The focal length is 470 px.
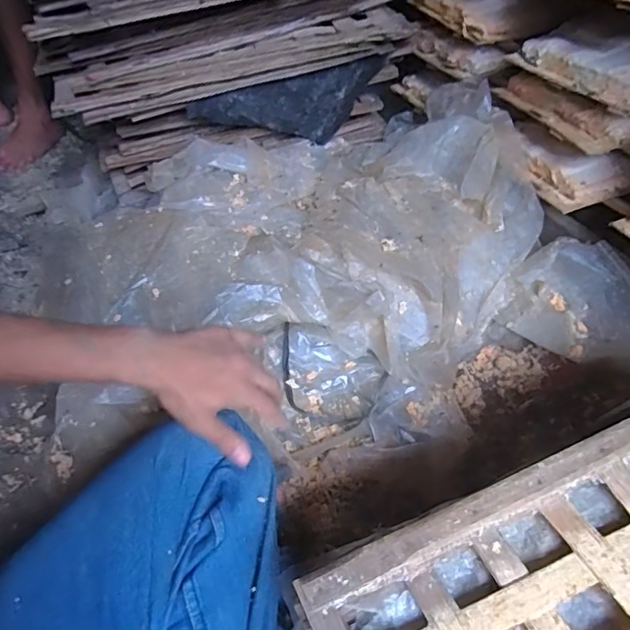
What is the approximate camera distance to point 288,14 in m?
0.830

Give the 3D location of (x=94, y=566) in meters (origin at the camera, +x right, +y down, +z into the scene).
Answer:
(-0.181, 0.207, 0.355)

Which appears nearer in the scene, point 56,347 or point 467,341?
point 56,347

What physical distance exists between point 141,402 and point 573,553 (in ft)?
1.614

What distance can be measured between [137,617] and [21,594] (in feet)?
0.342

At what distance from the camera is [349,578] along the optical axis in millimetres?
338

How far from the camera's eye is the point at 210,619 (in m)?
0.352

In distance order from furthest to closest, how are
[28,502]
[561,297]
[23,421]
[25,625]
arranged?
[561,297], [23,421], [28,502], [25,625]

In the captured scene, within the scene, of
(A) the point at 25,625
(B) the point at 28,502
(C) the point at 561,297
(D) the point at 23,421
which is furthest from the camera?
(C) the point at 561,297

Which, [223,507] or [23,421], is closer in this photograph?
[223,507]

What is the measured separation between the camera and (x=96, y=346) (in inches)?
14.93

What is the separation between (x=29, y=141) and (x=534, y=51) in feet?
3.889

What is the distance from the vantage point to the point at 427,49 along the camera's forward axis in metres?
0.953

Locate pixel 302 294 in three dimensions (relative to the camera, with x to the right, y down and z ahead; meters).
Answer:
(-0.017, -0.022, 0.617)

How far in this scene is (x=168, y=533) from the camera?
375 mm

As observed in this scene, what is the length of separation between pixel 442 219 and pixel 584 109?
0.739 ft

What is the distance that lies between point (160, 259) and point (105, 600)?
42.7 centimetres

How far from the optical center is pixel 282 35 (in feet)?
2.831

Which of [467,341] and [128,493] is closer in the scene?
[128,493]

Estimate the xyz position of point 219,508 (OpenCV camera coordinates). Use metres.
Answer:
(-0.082, 0.168, 0.384)

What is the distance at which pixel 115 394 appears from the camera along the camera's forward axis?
0.572m

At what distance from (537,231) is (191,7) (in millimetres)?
610

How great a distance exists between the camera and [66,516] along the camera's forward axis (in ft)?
1.303
